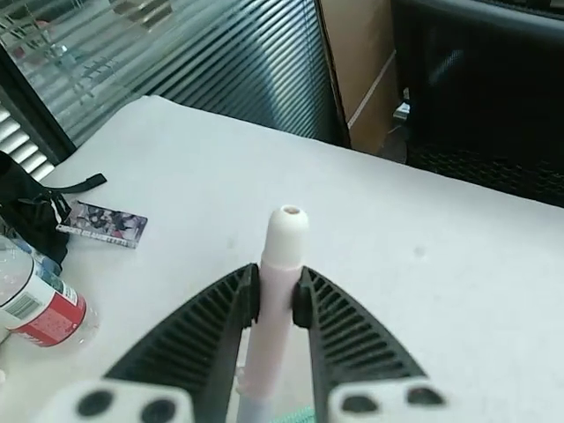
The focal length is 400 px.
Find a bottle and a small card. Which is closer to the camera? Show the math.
Bottle: pixel (35, 304), depth ≈ 35.7 cm
Small card: pixel (107, 223), depth ≈ 50.0 cm
Comparison: 35.7 < 50.0
Answer: bottle
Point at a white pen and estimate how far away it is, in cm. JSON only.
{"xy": [284, 248], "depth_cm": 13.1}
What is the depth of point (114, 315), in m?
0.442
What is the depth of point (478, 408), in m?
0.333
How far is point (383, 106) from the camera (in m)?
1.313
